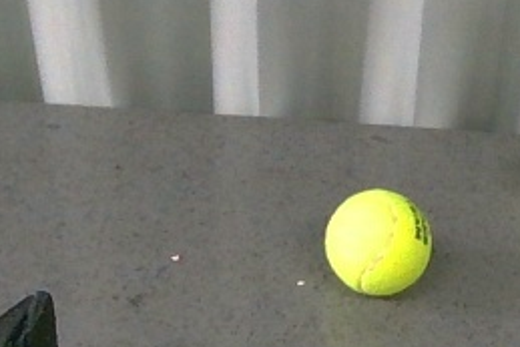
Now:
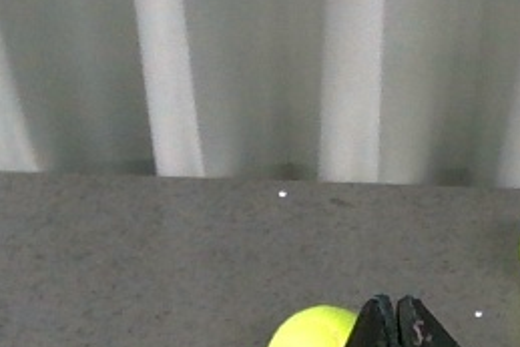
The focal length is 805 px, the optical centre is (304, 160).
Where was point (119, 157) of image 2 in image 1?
[179, 100]
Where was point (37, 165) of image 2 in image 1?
[111, 101]
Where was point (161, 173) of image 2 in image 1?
[220, 112]
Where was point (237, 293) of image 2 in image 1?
[293, 200]
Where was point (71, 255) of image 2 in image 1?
[145, 168]
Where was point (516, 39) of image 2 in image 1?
out of view
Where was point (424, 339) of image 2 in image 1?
on the gripper
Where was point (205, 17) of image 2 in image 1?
out of view
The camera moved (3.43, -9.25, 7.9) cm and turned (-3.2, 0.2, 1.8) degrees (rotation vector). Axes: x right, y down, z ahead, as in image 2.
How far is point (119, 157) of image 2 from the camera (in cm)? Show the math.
Match in image 1: (179, 100)
Lens distortion: small
Without the rotation = (179, 100) rotated by (3.2, -0.2, -1.8) degrees = (173, 59)
Disparity in y = 59 - 157 = -98 px
Pixels from centre = 59 - 160 = -101 px
Depth = (focal length · move down - pixels from centre · move ahead) / disparity = (805 · (-9.25) - (-101) · 7.9) / (-98) = (-7446.25 - (-797.9)) / (-98) = -6648.35 / (-98) = 67.8 cm
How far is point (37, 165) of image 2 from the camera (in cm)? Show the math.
Match in image 1: (111, 101)
Lens distortion: small
Without the rotation = (111, 101) rotated by (3.2, -0.2, -1.8) degrees = (104, 62)
Disparity in y = 62 - 165 = -103 px
Pixels from centre = 62 - 160 = -98 px
Depth = (focal length · move down - pixels from centre · move ahead) / disparity = (805 · (-9.25) - (-98) · 7.9) / (-103) = (-7446.25 - (-774.2)) / (-103) = -6672.05 / (-103) = 64.8 cm
